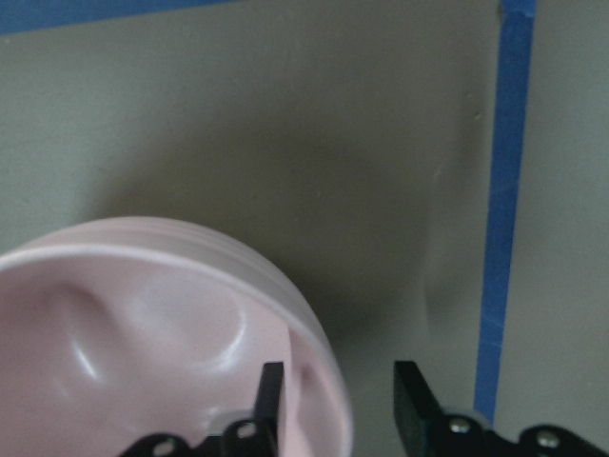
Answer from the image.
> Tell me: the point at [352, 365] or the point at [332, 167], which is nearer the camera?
The point at [332, 167], it seems.
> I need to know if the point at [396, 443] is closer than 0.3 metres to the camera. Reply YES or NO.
YES
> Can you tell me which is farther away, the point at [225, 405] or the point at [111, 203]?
The point at [225, 405] is deeper.
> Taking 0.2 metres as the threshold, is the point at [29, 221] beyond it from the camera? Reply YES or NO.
NO
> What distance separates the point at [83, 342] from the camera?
It's about 0.163 metres away.
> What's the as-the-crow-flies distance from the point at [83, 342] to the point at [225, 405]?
Around 0.059 metres, point to point.
